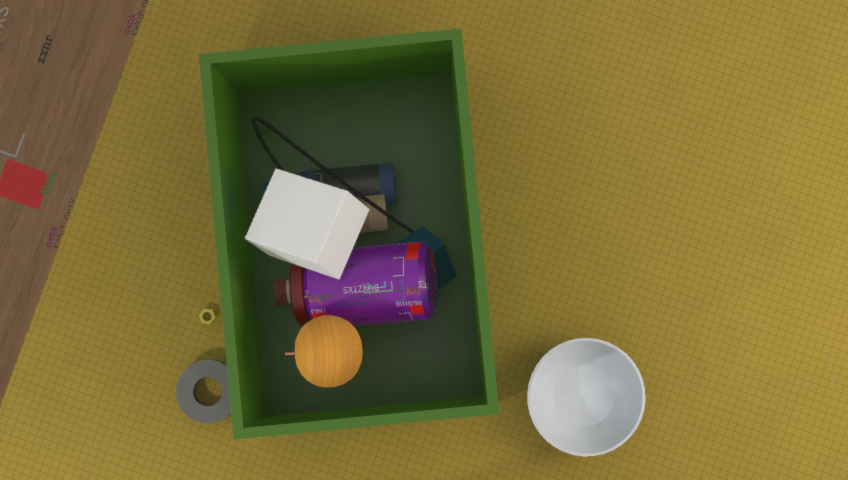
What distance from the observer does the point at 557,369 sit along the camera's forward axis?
1897 millimetres

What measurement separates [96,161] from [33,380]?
0.826 ft

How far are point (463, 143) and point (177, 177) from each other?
38.5 cm

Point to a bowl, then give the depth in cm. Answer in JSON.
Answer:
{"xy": [586, 397], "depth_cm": 190.1}

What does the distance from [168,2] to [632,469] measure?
729 millimetres

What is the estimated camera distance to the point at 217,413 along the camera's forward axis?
189.1 centimetres

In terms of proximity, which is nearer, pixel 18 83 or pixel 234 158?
pixel 234 158

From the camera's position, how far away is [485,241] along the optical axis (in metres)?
1.915

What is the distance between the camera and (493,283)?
1.912m

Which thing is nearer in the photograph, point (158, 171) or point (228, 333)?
point (228, 333)

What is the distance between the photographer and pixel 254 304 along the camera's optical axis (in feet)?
6.209

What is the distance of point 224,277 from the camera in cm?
169.7

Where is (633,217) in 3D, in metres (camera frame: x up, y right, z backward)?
(0.025, 0.231, -1.914)

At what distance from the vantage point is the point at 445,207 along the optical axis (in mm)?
1914

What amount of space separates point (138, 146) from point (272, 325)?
9.80 inches

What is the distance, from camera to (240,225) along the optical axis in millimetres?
1832

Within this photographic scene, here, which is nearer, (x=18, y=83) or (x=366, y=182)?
(x=366, y=182)

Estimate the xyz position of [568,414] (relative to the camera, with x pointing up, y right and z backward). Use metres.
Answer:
(-0.191, 0.158, -1.900)
